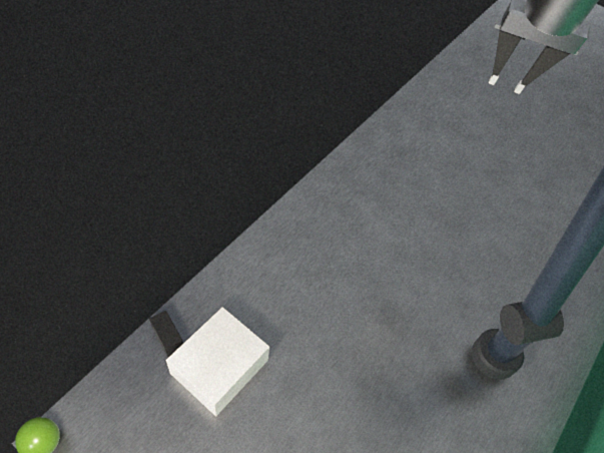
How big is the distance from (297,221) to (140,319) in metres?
1.036

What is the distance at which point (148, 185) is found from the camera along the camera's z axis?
7.257 feet

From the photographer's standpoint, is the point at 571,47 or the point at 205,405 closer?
the point at 571,47

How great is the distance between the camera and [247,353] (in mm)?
833

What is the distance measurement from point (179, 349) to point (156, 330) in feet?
0.215

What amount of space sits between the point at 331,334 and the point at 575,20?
1.942ft

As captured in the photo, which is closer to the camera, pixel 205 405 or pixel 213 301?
pixel 205 405

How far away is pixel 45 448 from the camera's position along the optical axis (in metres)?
0.745

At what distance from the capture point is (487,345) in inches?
35.73

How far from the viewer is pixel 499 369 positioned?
0.884 metres

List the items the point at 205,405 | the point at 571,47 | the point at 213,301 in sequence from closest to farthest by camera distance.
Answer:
the point at 571,47 → the point at 205,405 → the point at 213,301

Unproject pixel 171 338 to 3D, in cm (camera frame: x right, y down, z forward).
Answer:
(-21.0, 18.0, 86.1)

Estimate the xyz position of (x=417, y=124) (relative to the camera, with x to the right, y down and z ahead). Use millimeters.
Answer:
(272, -240, 1260)

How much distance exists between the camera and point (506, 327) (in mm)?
821

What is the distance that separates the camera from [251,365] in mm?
823

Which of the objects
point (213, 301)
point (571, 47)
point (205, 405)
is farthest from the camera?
point (213, 301)

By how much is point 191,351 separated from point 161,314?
3.81 inches

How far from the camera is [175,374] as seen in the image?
836mm

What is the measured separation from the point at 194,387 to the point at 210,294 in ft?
0.636

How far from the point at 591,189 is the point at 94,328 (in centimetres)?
164.9

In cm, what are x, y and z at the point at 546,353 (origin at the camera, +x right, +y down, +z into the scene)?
(43.5, 22.5, 94.8)

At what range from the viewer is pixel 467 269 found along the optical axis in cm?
103.6
